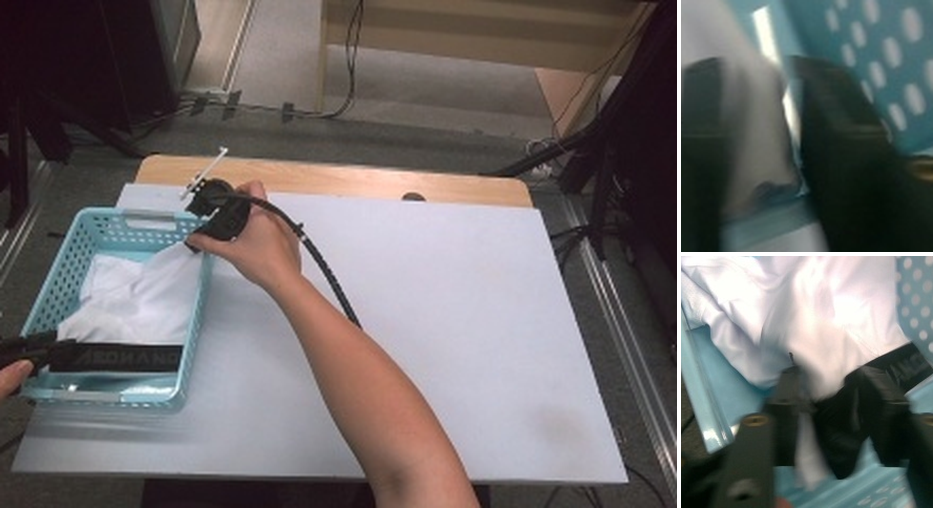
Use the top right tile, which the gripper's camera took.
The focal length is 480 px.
The distance between the lens and the spot at pixel <874, 189> is 80 mm.
In this image, the depth of the spot at pixel <825, 43> is roughly 188 mm.
The spot at pixel <838, 7> has a depth from the camera of 168 mm.
Seen from the camera, of the spot at pixel <881, 34> and the spot at pixel <795, 246> the further one is the spot at pixel <795, 246>.
Between the spot at pixel <856, 135> and the spot at pixel <887, 85>, the lens is nearest to the spot at pixel <856, 135>.
